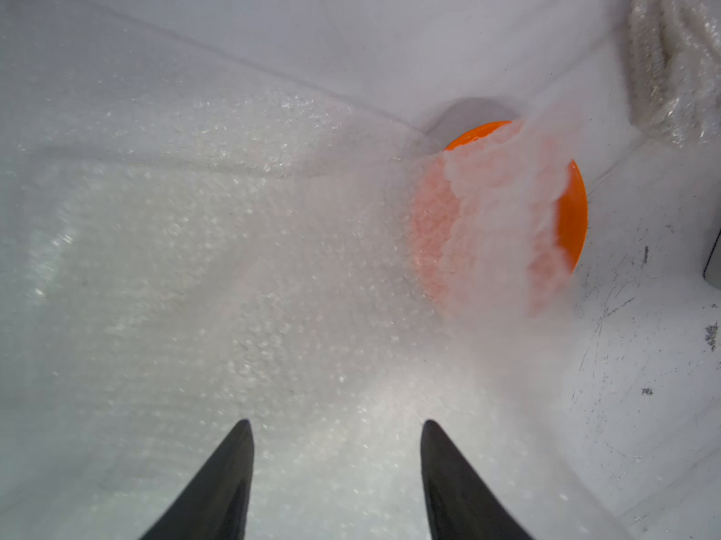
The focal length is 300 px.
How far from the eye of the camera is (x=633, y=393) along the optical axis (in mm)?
315

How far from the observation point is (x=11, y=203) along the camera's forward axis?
206mm

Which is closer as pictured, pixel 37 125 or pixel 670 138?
pixel 37 125

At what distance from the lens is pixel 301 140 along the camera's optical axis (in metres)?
0.234

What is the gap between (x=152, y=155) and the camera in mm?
218

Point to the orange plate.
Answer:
[572, 209]

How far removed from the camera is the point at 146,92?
213mm

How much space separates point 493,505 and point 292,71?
262mm

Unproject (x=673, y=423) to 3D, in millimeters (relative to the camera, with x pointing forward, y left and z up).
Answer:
(326, -315, -145)

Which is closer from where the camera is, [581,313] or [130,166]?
[130,166]

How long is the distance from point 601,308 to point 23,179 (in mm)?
489

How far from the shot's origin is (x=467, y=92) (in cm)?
25.0

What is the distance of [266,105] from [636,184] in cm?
32.7

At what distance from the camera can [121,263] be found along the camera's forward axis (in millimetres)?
223

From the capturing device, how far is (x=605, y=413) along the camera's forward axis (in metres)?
0.312

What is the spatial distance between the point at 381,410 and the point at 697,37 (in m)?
0.367

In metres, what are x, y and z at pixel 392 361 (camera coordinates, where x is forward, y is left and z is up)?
(0.271, -0.027, -0.075)
